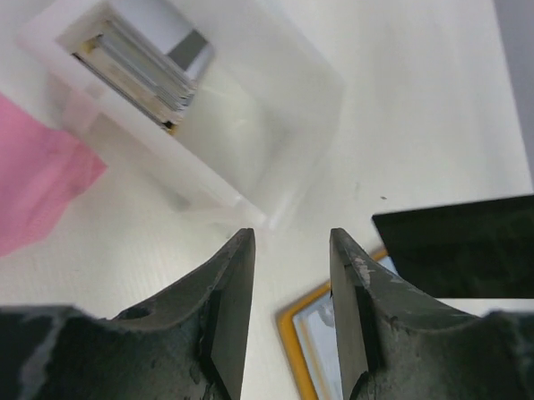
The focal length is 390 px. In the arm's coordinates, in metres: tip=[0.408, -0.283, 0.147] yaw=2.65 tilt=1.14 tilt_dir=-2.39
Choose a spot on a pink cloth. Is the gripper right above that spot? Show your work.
Pink cloth: at (1, 169)
Spot straight below the gripper: (177, 240)
Gap right in the picture ≈ -0.099 m
Gap up in the picture ≈ 0.037 m
Picture right, in the arm's axes = (cos(yaw), sin(yaw)) = (cos(2.65), sin(2.65)) = (-0.882, 0.472)
Picture up, in the arm's axes = (-sin(yaw), cos(yaw)) = (-0.472, -0.882)
Move = gap right * picture right + gap up * picture up = -0.099 * (-0.882, 0.472) + 0.037 * (-0.472, -0.882) = (0.070, -0.079) m
New position = tip + move = (0.408, -0.283) + (0.070, -0.079) = (0.478, -0.362) m
Length of the move = sqrt(0.070^2 + (-0.079)^2) = 0.106 m
Lined up (within 0.02 m)? 0.106 >= 0.02, so no
